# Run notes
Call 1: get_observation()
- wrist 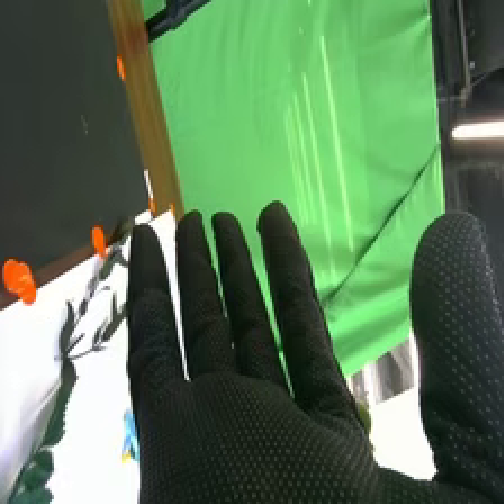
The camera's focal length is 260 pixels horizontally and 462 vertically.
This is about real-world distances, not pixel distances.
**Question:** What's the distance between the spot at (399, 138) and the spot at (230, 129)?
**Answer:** About 0.85 m

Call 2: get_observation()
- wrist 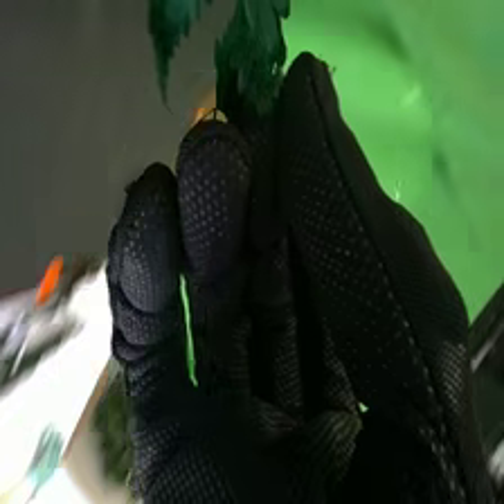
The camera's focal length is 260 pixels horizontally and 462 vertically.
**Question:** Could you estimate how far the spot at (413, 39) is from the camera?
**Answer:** About 1.14 m

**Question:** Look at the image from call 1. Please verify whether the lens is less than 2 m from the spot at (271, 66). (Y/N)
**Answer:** Y

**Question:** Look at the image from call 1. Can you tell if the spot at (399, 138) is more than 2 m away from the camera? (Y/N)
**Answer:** N

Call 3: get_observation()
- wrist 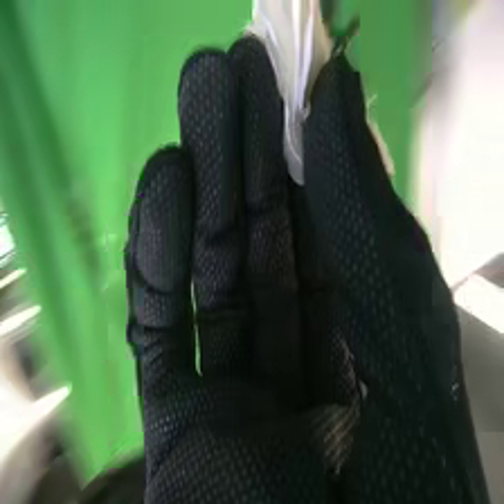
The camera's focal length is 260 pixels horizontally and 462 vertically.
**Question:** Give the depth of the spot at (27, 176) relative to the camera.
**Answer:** About 0.99 m

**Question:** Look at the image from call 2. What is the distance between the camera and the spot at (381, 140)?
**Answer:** About 1.18 m

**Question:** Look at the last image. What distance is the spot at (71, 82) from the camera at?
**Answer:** About 1.00 m

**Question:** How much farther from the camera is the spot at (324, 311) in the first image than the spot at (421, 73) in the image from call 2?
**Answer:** 0.25 m

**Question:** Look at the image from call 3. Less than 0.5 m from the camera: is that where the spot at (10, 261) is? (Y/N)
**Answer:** N

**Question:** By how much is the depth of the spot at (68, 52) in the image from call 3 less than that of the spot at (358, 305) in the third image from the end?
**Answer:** 0.38 m

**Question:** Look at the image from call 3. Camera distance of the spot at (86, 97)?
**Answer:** About 1.02 m

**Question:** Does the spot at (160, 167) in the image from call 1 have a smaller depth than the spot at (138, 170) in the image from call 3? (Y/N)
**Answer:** Y

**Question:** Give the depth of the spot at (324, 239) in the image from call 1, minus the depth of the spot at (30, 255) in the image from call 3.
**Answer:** 0.33 m

